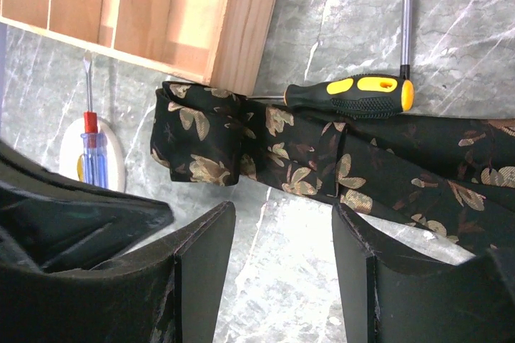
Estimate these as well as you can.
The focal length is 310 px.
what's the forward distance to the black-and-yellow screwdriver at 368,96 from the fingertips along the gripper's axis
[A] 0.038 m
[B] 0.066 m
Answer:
[B] 0.066 m
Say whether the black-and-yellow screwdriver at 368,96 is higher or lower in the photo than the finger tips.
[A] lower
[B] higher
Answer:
[B] higher
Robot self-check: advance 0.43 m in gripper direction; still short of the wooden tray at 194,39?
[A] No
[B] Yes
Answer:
[A] No
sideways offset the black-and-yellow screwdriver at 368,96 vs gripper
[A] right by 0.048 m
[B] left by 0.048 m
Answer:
[A] right by 0.048 m
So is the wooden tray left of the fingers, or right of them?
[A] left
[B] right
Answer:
[A] left
